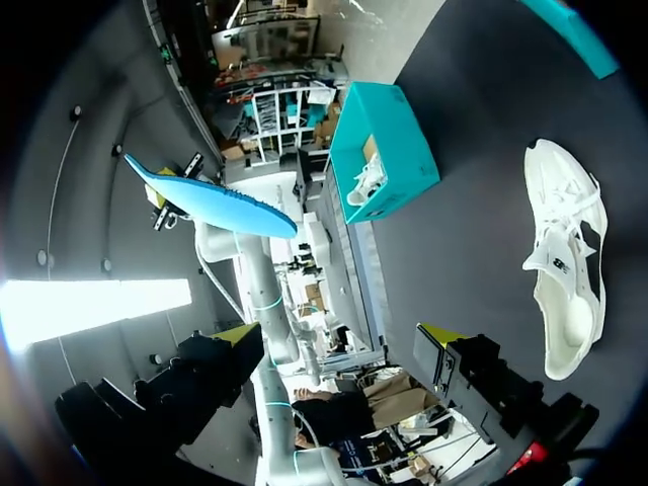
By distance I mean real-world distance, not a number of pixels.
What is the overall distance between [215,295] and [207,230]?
4887mm

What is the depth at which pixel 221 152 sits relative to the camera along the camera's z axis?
411.2cm

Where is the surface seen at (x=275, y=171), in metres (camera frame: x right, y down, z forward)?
(-1.503, -1.818, 4.600)

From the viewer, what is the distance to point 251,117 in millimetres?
2857

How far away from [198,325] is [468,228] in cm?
459.6

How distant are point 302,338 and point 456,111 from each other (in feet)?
5.632

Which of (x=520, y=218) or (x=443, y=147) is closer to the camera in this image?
(x=520, y=218)

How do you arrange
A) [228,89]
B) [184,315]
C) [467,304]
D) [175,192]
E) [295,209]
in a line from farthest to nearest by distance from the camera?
[295,209], [184,315], [228,89], [467,304], [175,192]

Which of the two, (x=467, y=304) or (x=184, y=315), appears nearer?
(x=467, y=304)

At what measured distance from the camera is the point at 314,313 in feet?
14.625

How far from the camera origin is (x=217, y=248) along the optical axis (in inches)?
16.64

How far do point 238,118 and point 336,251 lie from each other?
262.7cm

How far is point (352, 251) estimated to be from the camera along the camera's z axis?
1.314 metres

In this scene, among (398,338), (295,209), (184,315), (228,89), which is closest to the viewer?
(398,338)

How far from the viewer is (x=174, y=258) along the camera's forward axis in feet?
9.912

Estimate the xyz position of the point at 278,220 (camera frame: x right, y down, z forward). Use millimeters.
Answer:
(-51, -24, 171)

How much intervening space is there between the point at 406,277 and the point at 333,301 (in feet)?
6.444

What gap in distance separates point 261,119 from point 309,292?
141.18 inches

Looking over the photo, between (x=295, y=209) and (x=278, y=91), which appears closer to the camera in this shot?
(x=278, y=91)

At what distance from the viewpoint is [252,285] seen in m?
0.485

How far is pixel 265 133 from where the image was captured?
11.103 feet

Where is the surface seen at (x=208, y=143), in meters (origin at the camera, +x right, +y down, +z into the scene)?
(-2.852, -2.289, 3.534)

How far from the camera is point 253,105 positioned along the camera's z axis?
251.5cm
